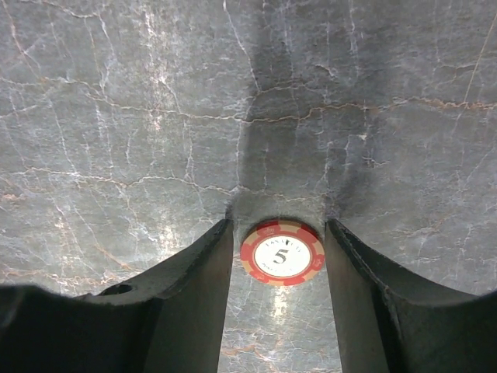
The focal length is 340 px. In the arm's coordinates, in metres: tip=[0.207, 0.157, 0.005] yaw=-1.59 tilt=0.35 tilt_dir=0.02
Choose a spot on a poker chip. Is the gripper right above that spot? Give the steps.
Poker chip: pixel (281, 253)
Where the gripper would land: (278, 225)
Error right in the image ≈ 0.001 m
Error up in the image ≈ -0.014 m
Image right, in the arm's axes = (cos(yaw), sin(yaw)) = (cos(-1.59), sin(-1.59)) = (-0.019, -1.000)
Image up, in the arm's axes = (-sin(yaw), cos(yaw)) = (1.000, -0.019)
Move = error right × image right + error up × image up = 0.001 × (-0.019, -1.000) + (-0.014) × (1.000, -0.019) = (-0.014, -0.001) m
Goal = tip + move = (0.207, 0.157) + (-0.014, -0.001) = (0.193, 0.156) m
Length of the move = √((-0.014)² + (-0.001)²) = 0.014 m
Lined up (within 0.02 m)? 0.014 < 0.02, so yes
